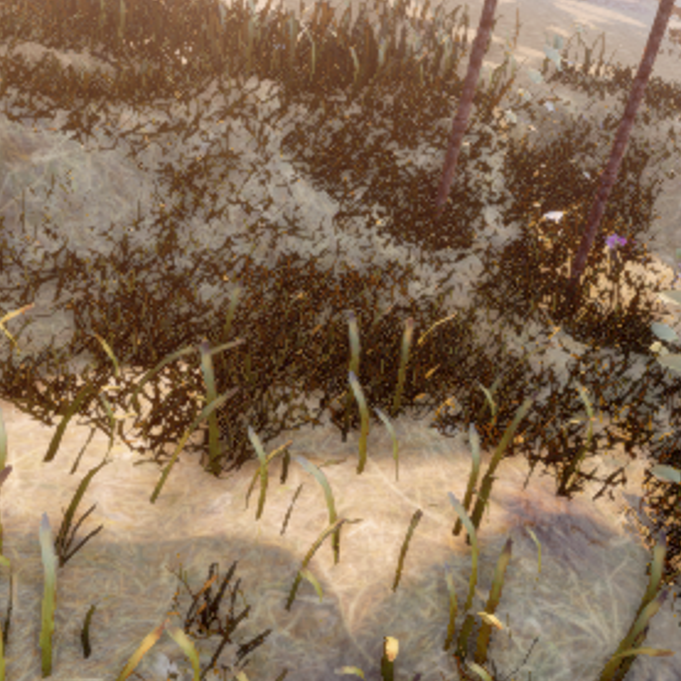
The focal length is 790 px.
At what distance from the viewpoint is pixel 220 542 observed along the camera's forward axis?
6.48 metres

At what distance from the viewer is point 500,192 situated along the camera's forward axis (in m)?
12.1

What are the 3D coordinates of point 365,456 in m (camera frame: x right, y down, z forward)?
(0.26, 0.93, 6.94)

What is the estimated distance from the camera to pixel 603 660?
572cm

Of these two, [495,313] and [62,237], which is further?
[495,313]

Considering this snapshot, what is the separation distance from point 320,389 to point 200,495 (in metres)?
1.53

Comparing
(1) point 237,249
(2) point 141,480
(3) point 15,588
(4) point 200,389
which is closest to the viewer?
(3) point 15,588

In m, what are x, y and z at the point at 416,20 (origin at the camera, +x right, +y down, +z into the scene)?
(1.89, -8.13, 19.07)

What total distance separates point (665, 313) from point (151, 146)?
22.5ft

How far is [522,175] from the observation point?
482 inches

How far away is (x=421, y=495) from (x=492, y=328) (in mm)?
3018

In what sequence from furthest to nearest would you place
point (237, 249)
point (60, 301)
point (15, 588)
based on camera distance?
point (237, 249), point (60, 301), point (15, 588)

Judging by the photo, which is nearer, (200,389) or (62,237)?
(200,389)

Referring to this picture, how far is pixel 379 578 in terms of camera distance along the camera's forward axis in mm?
6209

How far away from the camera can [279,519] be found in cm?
667

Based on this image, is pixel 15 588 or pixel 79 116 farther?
pixel 79 116

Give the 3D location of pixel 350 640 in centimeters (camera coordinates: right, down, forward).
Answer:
(13, 198, 584)

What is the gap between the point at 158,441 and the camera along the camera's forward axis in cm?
716

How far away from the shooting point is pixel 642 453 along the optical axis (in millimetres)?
8068

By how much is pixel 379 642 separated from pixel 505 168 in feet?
26.5

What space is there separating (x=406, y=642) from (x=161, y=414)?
10.4 feet

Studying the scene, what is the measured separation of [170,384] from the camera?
7.49 meters

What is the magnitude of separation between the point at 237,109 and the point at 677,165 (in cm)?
842
